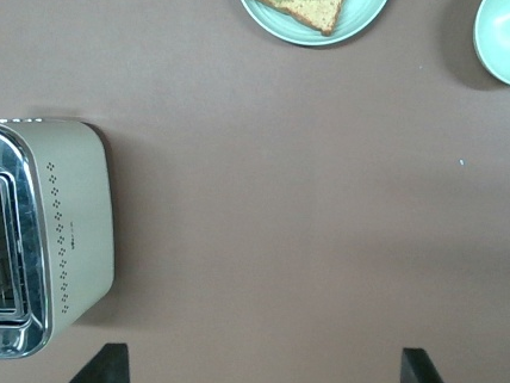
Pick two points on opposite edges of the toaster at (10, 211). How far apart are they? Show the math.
True size ≈ 25.2 cm
Edges: (8, 119), (15, 356)
Apparent size = √((15 - 8)² + (356 - 119)²) = 237 px
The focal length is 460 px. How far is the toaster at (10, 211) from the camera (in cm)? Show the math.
Depth = focal length · true size / apparent size = 460 · 25.2 / 237 = 48.9 cm
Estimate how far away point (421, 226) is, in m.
0.62
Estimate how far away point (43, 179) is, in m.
0.47
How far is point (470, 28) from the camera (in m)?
0.57
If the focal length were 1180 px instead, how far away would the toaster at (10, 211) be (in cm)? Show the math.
Depth = focal length · true size / apparent size = 1180 · 25.2 / 237 = 125.5 cm
